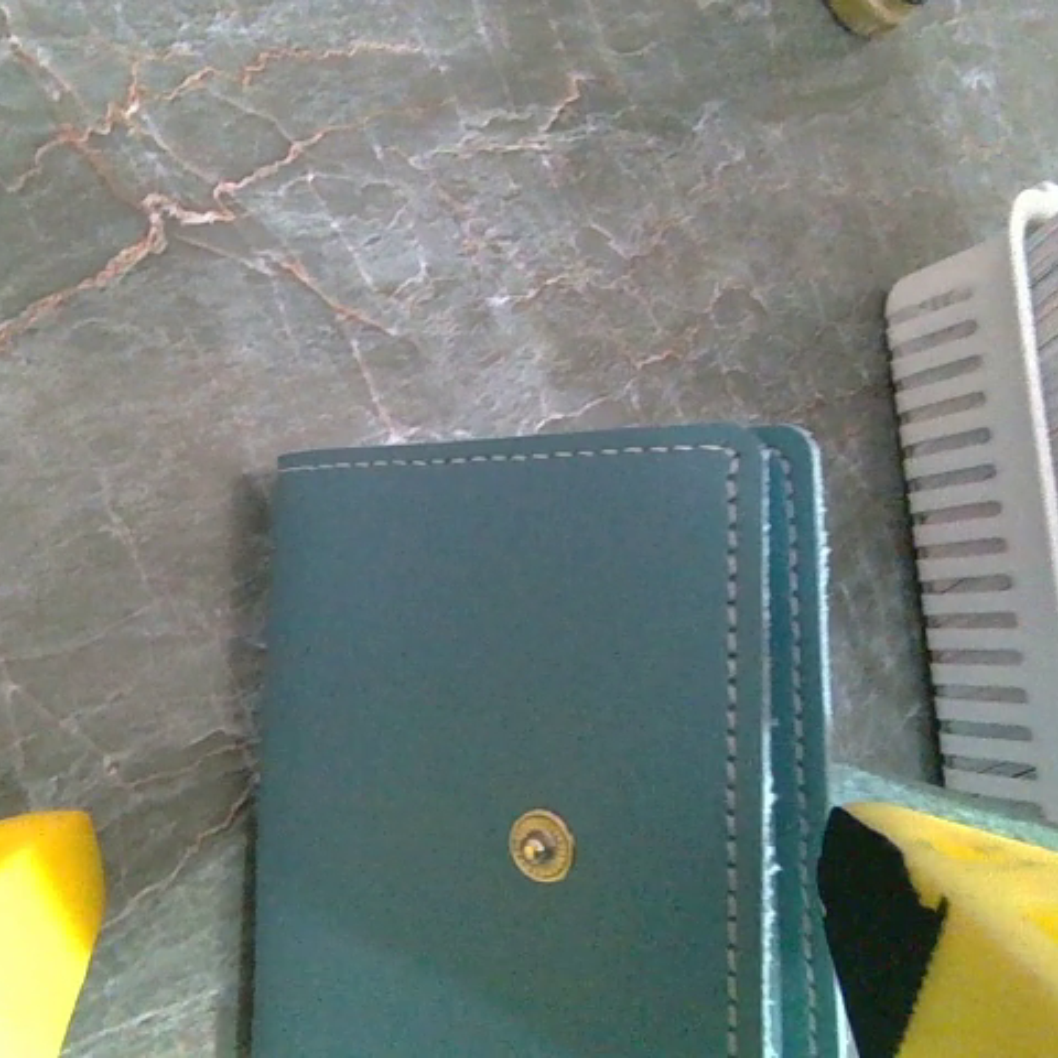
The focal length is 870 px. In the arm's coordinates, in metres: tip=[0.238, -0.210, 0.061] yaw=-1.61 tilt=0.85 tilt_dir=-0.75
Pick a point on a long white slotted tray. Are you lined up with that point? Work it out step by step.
Long white slotted tray: at (986, 516)
Where the gripper would land if lowered straight down: (334, 818)
Error right in the image ≈ 0.186 m
Error up in the image ≈ 0.057 m
Image right, in the arm's axes = (cos(yaw), sin(yaw)) = (cos(-1.61), sin(-1.61)) = (-0.039, -0.999)
Image up, in the arm's axes = (-sin(yaw), cos(yaw)) = (0.999, -0.039)
Move = error right × image right + error up × image up = 0.186 × (-0.039, -0.999) + 0.057 × (0.999, -0.039) = (0.050, -0.188) m
New position = tip + move = (0.238, -0.210) + (0.050, -0.188) = (0.288, -0.398) m
Length of the move = √(0.050² + (-0.188)²) = 0.195 m
Lined up (within 0.02 m)? 0.195 ≥ 0.02, so no
